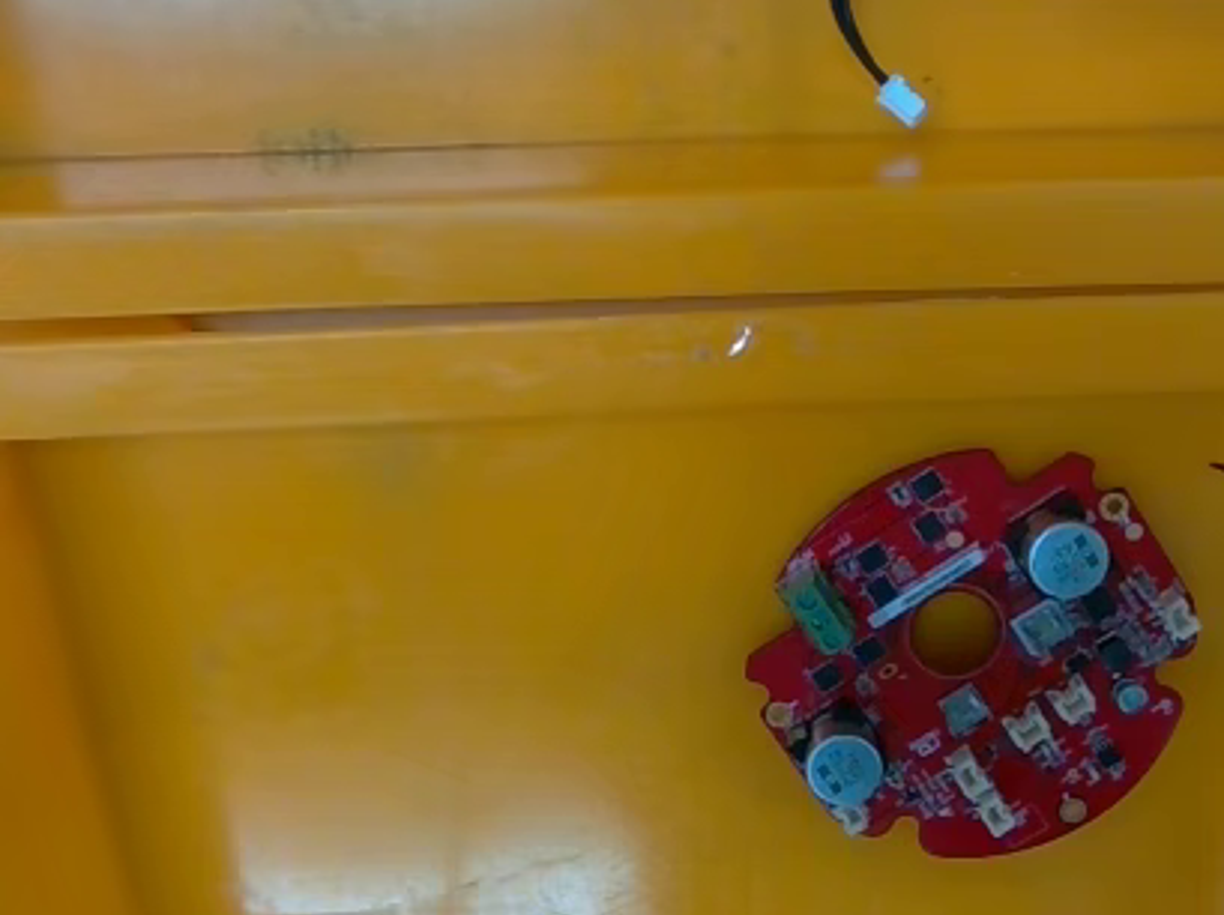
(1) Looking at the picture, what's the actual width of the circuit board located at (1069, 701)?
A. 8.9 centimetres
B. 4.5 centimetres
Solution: A
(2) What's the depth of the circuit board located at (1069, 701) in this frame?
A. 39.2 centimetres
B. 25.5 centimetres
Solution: B
